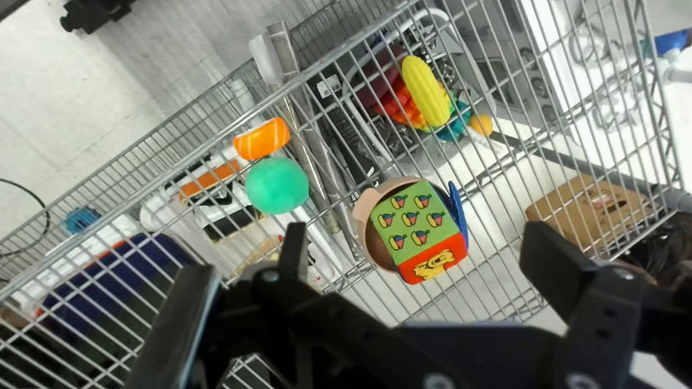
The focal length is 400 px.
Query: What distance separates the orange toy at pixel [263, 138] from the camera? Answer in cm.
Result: 41.5 cm.
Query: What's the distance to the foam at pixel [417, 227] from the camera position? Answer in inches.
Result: 16.9 in.
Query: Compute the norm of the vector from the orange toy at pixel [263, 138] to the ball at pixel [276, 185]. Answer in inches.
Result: 2.1 in.
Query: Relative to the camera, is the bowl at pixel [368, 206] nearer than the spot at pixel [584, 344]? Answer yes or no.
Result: No.
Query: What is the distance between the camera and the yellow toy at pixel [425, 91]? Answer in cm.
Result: 44.6 cm.
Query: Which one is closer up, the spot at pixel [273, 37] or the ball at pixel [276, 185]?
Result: The ball at pixel [276, 185].
